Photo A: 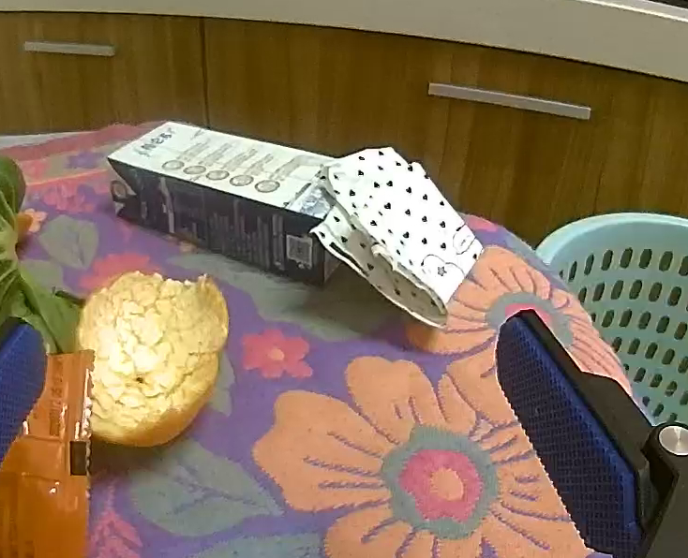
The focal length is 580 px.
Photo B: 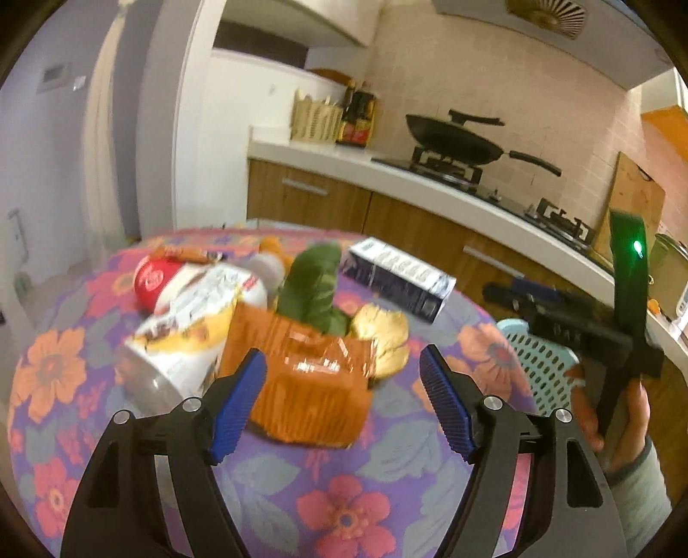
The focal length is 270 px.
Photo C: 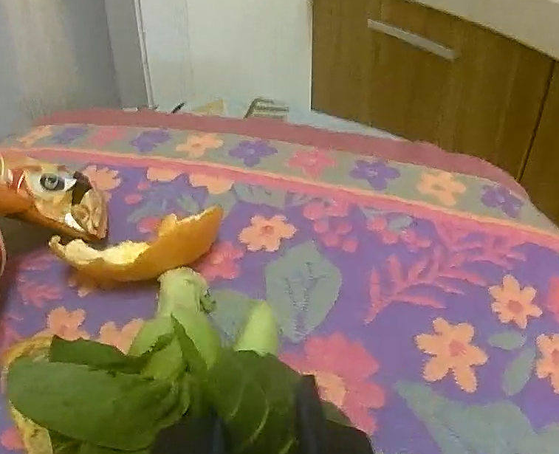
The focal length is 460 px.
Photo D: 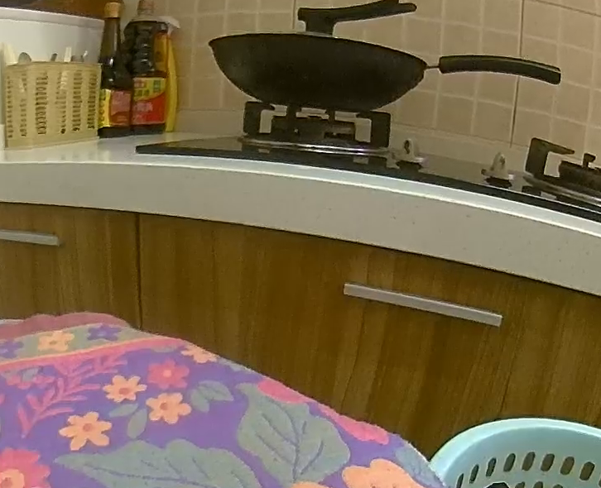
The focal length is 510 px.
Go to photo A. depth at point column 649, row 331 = 0.489m
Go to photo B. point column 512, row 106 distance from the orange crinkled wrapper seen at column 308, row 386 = 1.148m
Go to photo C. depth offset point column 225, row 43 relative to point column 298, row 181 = 0.355m
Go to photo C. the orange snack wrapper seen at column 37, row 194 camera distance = 0.209m
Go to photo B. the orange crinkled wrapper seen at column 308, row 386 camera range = 0.153m
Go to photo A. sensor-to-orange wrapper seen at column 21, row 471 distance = 0.133m
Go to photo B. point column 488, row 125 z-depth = 0.787m
